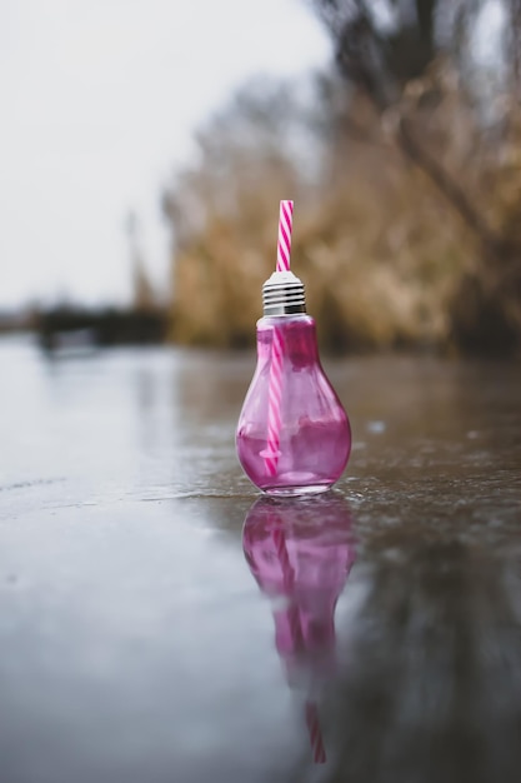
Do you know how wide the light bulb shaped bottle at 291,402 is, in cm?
6.7
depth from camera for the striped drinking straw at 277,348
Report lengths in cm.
119.3
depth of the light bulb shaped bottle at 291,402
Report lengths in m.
1.183
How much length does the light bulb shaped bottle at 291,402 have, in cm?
16.0
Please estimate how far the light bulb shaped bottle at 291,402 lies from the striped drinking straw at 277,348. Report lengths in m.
0.041
